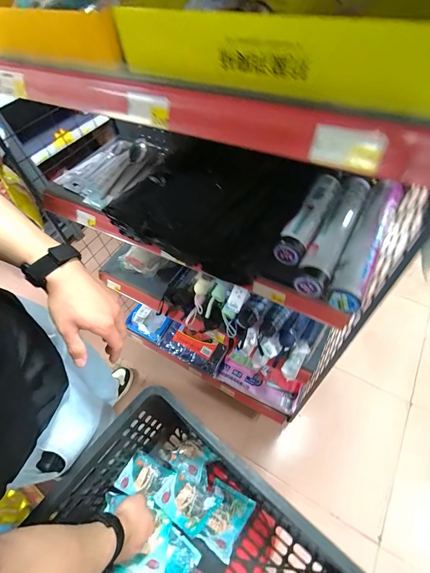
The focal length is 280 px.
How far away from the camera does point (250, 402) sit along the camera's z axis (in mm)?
1033

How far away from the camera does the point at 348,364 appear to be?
115.4 centimetres

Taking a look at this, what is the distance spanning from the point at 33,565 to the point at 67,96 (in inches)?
21.13

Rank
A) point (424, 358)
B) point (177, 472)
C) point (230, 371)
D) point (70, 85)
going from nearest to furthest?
point (70, 85)
point (177, 472)
point (230, 371)
point (424, 358)

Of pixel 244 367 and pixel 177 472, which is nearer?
pixel 177 472

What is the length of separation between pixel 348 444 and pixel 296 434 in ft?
0.618

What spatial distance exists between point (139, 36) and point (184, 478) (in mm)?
820

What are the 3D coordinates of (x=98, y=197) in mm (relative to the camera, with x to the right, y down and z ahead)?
(-261, -200, 636)

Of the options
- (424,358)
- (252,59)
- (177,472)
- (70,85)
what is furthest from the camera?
(424,358)

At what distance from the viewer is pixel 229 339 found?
0.774m

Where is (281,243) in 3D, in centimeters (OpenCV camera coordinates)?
(10.8, -7.0, 46.4)

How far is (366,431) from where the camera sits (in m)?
1.055

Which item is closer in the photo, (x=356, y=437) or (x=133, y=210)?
(x=133, y=210)

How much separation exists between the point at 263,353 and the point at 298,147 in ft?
1.644

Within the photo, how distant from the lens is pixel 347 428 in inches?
42.59

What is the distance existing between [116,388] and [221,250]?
0.930 metres

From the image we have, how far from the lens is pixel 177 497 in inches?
22.55

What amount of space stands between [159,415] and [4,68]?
65.9cm

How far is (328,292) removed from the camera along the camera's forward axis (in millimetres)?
417

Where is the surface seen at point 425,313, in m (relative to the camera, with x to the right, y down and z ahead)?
(0.968, 0.125, 1.300)

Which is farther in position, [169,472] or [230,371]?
[230,371]

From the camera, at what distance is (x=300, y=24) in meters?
0.217

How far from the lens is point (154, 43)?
0.443 meters
